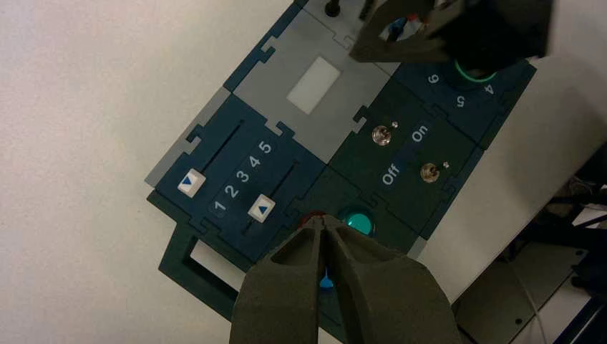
**Question:** What distance is the point at column 239, row 184 from the camera at? Round it. Don't use digits.
**Answer:** Twenty-five centimetres

**Question:** Depth reading at the point at column 392, row 49? Round it. Don't use digits.
**Answer:** Nineteen centimetres

**Question:** Tell me the distance from the viewpoint to the point at column 187, row 204. Round it. Don't use digits.
**Answer:** Twenty-four centimetres

**Question:** What's the camera depth reading for the point at column 35, row 298? Round it. Don't use digits.
**Answer:** Twenty-three centimetres

**Question:** Could you estimate how far the point at column 331, row 306 is from the camera? Round it. Don't use digits.
**Answer:** Twenty-five centimetres

**Question:** dist the point at column 239, row 184 to the point at column 392, row 49? Round it. Don't use digits.
**Answer:** Fifteen centimetres

**Question:** Estimate how far from the lens the point at column 399, row 203 is. Round it. Don't use digits.
**Answer:** Twenty-six centimetres

**Question:** What's the spatial distance between the point at column 187, row 204 and the point at column 331, row 306? Round it. Don't use digits.
**Answer:** Fourteen centimetres

